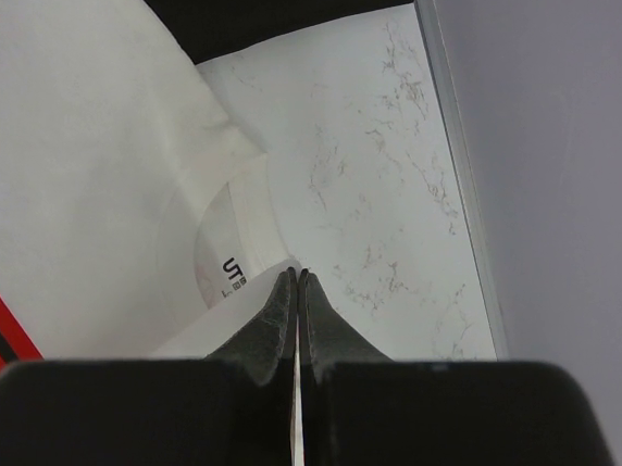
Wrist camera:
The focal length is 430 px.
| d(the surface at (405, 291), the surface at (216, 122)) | 21 cm |
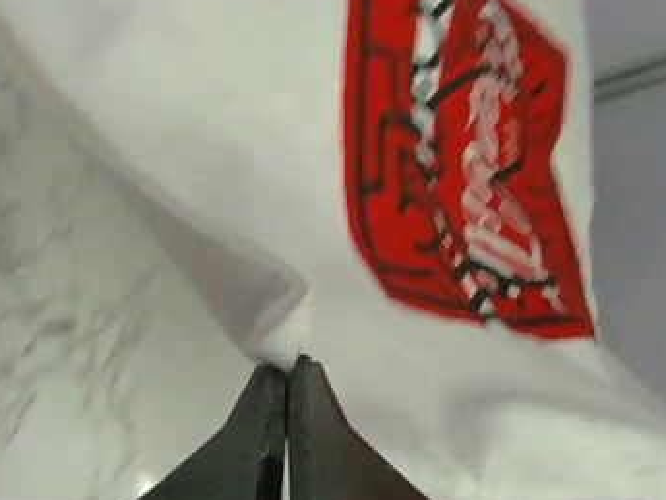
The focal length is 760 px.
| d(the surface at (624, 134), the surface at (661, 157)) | 6 cm |
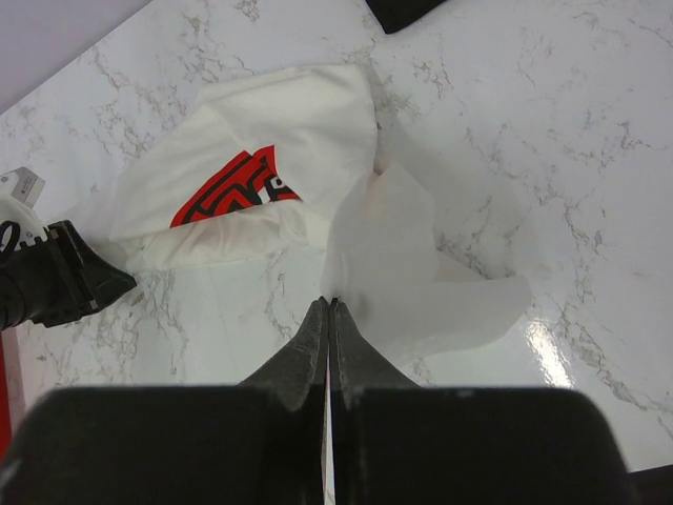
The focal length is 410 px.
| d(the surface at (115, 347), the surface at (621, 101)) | 60 cm |
